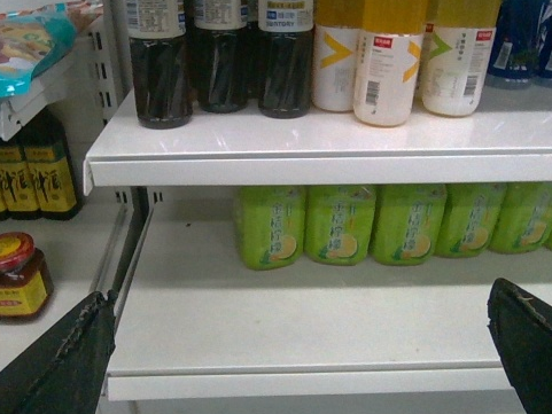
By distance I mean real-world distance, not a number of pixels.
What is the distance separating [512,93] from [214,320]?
0.521 meters

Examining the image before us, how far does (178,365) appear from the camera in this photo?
57.1cm

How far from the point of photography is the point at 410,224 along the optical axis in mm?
686

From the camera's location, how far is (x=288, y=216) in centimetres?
67.1

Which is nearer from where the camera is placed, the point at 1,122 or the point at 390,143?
the point at 1,122

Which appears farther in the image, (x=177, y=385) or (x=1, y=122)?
(x=177, y=385)

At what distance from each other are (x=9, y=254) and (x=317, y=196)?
1.357ft

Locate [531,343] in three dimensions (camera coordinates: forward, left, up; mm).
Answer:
(89, -48, -26)

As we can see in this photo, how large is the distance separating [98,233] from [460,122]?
60.4cm

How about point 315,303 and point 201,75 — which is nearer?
point 201,75

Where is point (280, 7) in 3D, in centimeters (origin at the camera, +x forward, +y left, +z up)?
(49.1, -0.4, 21.4)

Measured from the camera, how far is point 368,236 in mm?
705

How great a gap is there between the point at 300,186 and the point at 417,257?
0.731 feet

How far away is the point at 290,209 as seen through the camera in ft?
2.187

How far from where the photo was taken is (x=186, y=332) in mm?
615

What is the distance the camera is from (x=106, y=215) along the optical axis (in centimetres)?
85.0

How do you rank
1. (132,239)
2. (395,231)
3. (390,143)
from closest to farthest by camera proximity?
(390,143), (395,231), (132,239)

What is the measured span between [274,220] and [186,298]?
17.0 centimetres

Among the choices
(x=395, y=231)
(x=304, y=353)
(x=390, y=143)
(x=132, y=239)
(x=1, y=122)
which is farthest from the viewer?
(x=132, y=239)

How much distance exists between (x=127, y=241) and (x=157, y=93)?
37.8cm

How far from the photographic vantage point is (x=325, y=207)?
2.202 feet

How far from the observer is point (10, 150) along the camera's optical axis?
75.2 centimetres

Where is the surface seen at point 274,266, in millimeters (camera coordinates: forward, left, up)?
(715, 3, -91)
